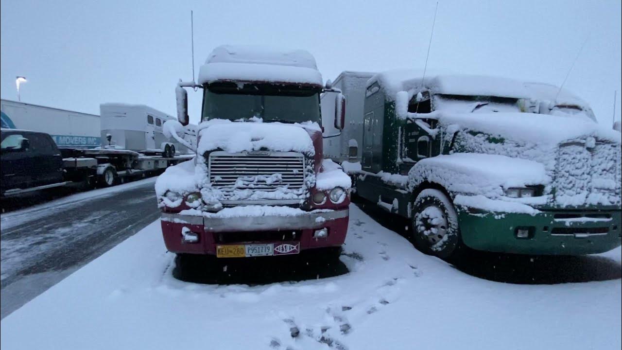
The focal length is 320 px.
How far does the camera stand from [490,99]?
5.18 metres

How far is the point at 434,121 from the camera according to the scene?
5109 mm

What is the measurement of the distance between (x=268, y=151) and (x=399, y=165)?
3.04 metres

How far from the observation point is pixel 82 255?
4.48 m

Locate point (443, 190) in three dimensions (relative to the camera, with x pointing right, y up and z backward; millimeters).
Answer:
(1899, -226, -4523)

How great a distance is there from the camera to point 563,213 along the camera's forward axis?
11.8 ft

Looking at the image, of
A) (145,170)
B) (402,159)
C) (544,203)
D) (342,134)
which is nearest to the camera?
(544,203)

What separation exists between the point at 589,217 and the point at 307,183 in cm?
326

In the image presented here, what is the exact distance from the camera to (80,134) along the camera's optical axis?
7.84 meters

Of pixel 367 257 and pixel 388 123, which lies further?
pixel 388 123

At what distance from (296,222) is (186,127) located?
8.11ft

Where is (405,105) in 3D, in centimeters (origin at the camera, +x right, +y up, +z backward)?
(151, 111, -510)

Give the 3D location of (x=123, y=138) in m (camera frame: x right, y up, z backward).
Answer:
(-6.71, 1.29, -11.32)

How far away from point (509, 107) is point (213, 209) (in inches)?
192

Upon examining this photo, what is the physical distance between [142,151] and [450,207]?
1081 cm

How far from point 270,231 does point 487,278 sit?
2733 millimetres

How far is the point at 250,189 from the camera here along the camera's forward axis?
12.3 ft

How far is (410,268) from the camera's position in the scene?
4176 mm

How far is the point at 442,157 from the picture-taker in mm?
4672

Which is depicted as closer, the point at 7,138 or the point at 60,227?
the point at 7,138

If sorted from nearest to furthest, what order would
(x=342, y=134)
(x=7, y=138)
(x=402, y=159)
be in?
(x=7, y=138), (x=402, y=159), (x=342, y=134)

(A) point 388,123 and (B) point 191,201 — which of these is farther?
(A) point 388,123

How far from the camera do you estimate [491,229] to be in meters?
3.67
